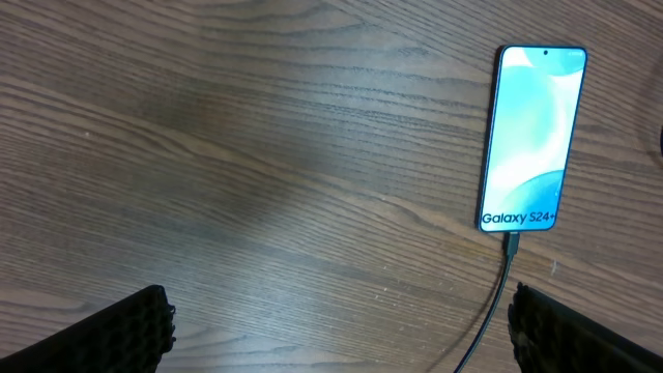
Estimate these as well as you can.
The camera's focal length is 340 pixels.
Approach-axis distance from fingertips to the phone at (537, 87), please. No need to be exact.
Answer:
0.21 meters more.
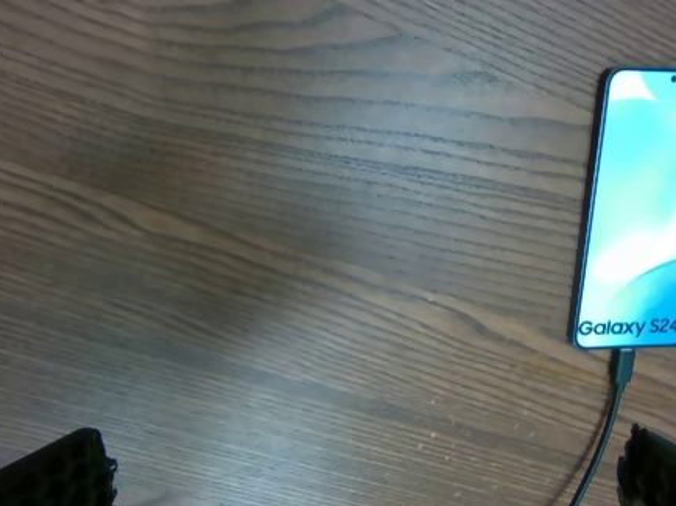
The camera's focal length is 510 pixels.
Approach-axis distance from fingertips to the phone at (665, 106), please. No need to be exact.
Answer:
0.21 meters more.
